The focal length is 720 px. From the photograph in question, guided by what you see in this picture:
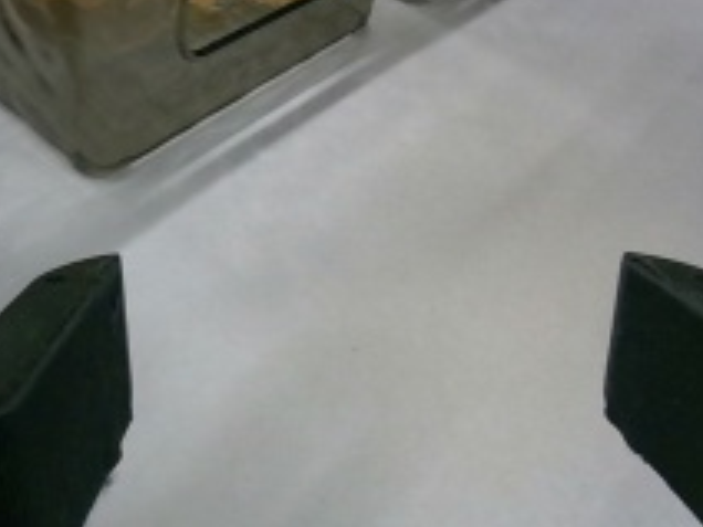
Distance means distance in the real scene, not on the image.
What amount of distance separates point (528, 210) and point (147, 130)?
0.133m

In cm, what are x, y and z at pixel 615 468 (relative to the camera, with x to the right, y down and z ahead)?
(7.1, 5.6, 20.0)

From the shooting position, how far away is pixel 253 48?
24.6 cm

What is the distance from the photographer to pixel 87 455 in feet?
0.275

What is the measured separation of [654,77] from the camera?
13.10 inches

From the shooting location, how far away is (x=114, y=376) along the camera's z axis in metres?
0.092

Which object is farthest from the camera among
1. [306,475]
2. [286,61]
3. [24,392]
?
[286,61]

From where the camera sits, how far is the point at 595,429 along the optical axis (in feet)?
0.677

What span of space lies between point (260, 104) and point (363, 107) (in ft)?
0.131

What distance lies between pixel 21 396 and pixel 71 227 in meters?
0.155

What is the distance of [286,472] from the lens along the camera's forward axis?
0.587 ft

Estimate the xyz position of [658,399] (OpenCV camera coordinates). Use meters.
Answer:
(0.039, 0.017, 0.093)

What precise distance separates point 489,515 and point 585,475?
31mm

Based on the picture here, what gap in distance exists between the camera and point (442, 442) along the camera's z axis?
19.3 cm

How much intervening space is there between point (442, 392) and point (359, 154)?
3.75 inches

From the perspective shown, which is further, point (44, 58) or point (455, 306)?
point (455, 306)

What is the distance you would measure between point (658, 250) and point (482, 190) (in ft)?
0.213

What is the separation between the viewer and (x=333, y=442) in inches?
7.34

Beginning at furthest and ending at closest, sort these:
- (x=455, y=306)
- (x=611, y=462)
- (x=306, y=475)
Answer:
(x=455, y=306)
(x=611, y=462)
(x=306, y=475)

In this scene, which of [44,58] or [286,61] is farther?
[286,61]

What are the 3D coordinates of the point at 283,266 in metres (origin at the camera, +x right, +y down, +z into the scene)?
(-0.021, 0.001, 0.218)

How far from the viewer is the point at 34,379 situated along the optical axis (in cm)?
6.9

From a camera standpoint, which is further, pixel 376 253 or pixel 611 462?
pixel 376 253
